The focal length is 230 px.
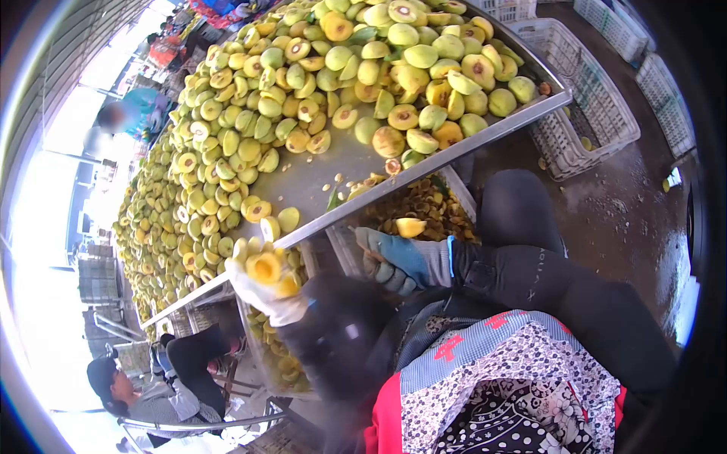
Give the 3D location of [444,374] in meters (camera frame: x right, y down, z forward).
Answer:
(0.096, 0.156, 0.190)

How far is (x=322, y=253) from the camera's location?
2.386ft

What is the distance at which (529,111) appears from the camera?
26.8cm

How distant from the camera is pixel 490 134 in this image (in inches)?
12.01

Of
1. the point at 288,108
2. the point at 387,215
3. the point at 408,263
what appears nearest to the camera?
the point at 408,263

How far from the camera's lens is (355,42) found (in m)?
0.394

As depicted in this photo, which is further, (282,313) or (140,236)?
(140,236)

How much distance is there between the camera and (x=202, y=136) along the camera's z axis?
1.615 feet

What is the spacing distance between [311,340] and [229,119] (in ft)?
1.743

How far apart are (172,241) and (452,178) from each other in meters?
0.968

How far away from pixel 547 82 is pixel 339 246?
64.6 cm

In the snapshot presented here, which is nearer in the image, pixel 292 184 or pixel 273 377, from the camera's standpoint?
pixel 292 184

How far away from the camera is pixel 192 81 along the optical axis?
1.638 ft

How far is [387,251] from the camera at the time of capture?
0.315m

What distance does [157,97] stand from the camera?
1010 mm

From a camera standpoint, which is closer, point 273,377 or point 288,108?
point 288,108

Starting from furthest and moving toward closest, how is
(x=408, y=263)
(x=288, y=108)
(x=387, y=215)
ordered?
(x=387, y=215) > (x=288, y=108) > (x=408, y=263)

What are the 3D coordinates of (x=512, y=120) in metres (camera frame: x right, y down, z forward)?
(0.262, -0.169, 0.284)

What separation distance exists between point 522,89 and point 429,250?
0.362 meters

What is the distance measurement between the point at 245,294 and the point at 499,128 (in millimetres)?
478

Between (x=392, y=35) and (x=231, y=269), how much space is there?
503mm

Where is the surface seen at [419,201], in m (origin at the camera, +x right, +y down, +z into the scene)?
(0.186, -0.062, 0.614)

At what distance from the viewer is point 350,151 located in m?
0.476
